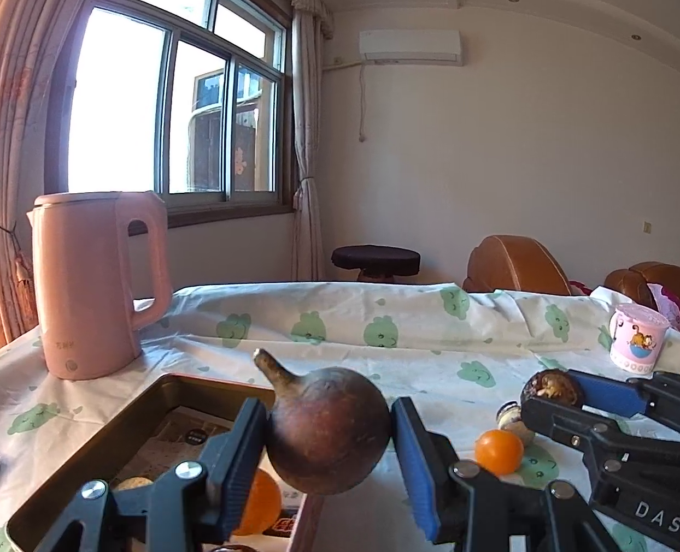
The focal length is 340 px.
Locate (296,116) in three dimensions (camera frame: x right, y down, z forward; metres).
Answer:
(-0.296, -1.151, 2.189)

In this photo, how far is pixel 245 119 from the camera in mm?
1965

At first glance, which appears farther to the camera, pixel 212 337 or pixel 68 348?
pixel 212 337

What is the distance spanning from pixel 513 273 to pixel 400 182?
1434 millimetres

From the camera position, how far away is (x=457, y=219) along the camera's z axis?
2439 millimetres

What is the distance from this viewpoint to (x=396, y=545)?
0.145 m

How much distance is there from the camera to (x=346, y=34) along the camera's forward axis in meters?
2.314

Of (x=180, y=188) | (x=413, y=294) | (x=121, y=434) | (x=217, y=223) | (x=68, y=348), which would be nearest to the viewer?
(x=121, y=434)

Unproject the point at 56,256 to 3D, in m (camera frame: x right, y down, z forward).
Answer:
(-0.307, -0.035, 0.267)

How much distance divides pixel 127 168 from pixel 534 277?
1758 millimetres

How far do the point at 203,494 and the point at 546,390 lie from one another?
0.520 ft

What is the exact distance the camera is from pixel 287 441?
0.310 feet

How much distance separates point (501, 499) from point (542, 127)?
111.17 inches

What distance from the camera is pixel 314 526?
0.148 m

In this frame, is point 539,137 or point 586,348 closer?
point 586,348

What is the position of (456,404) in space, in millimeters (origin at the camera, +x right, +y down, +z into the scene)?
(114, 121, 292)

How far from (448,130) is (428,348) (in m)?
2.369

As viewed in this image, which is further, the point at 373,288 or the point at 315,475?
the point at 373,288

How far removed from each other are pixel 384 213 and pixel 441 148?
0.693 metres

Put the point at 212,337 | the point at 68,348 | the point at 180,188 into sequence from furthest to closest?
the point at 180,188, the point at 212,337, the point at 68,348

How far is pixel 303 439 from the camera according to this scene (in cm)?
9.3

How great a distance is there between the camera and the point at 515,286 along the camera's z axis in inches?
49.07

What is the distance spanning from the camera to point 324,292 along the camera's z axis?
0.460 m
